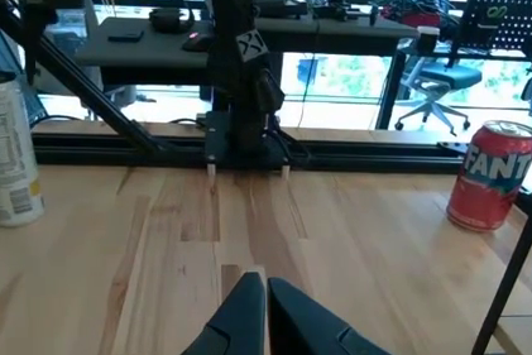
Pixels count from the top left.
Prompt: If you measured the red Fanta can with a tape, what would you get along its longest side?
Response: It measures roughly 12.9 centimeters.

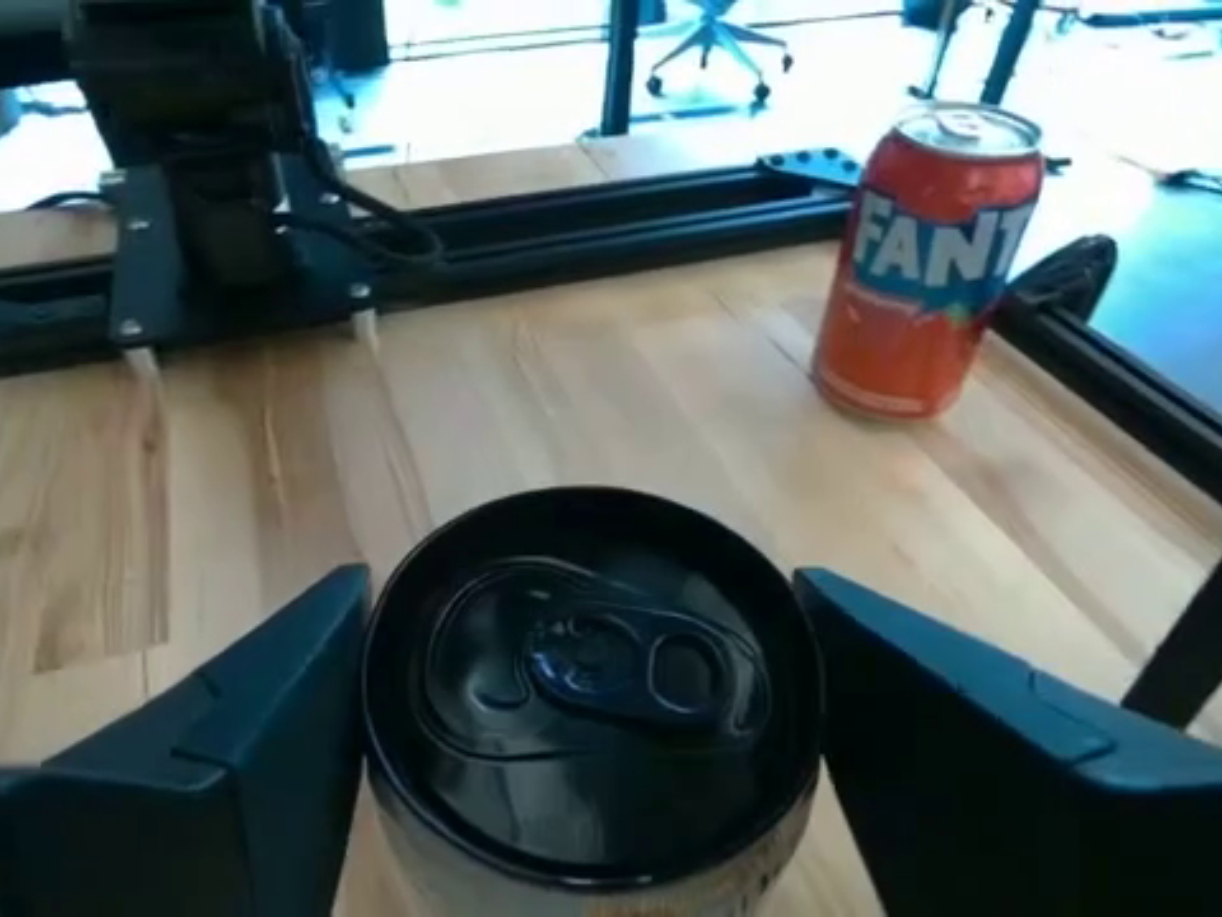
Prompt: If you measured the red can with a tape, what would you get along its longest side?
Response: It measures roughly 12.7 centimeters.

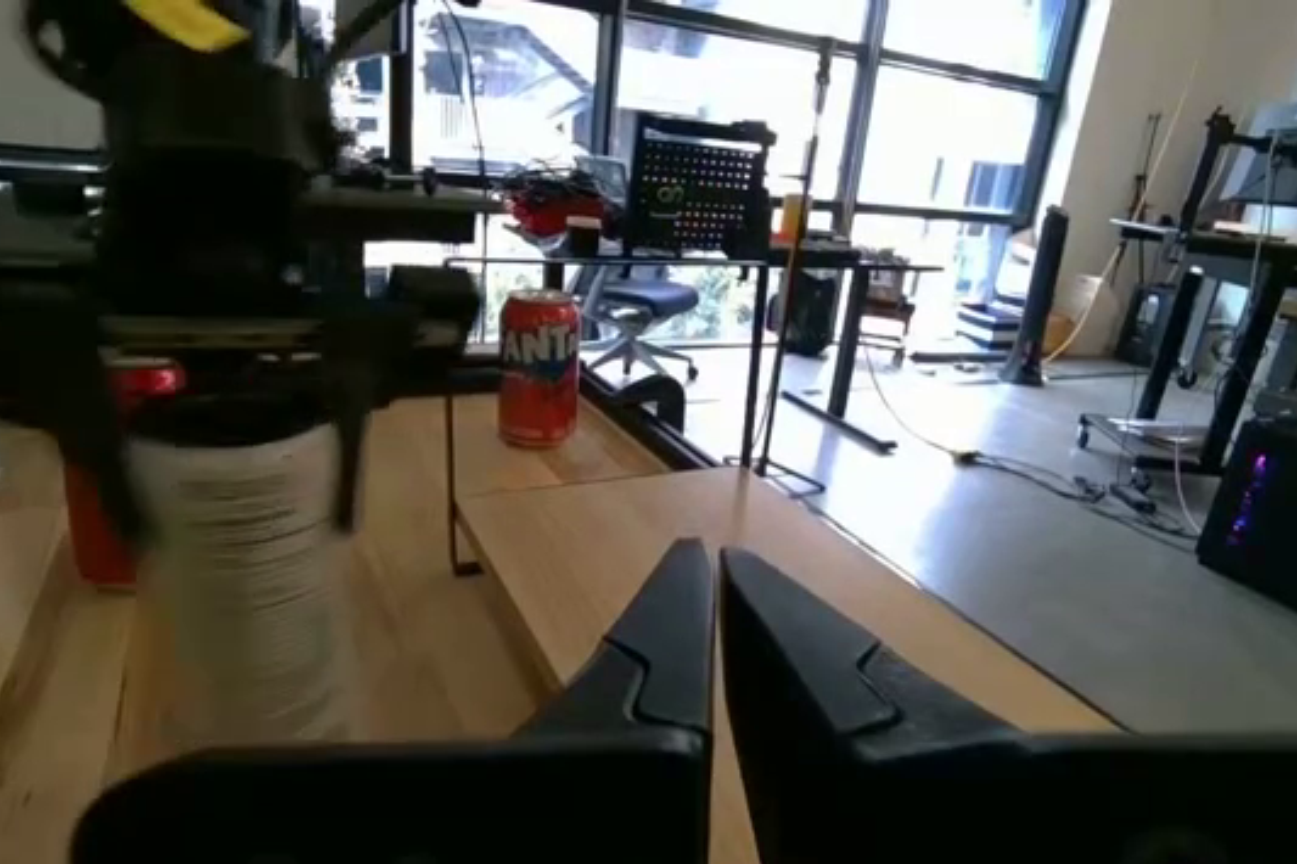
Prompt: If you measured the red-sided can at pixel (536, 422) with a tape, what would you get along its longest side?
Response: It measures roughly 12.6 centimeters.

